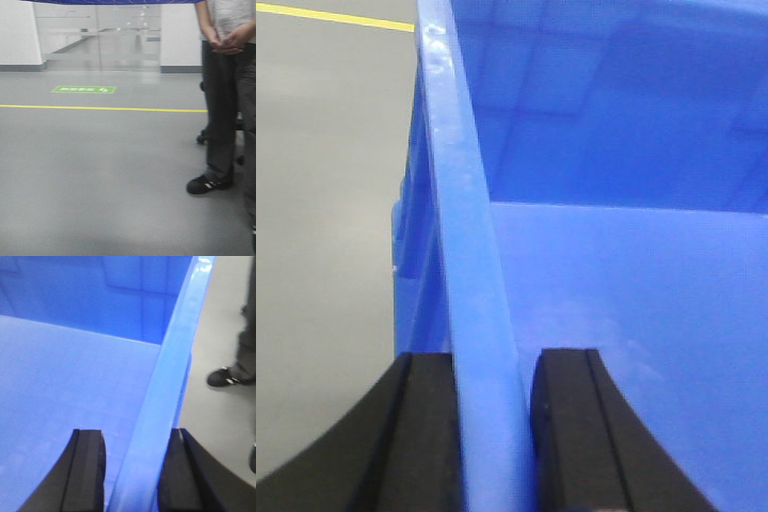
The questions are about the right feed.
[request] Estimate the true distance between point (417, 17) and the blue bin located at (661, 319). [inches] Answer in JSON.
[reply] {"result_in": 9}
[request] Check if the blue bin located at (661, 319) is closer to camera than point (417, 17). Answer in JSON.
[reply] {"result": false}
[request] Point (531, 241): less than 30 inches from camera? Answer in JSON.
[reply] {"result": true}
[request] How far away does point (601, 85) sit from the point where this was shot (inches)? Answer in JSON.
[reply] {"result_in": 13}
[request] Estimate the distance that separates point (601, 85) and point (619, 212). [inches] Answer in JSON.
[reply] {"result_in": 4}
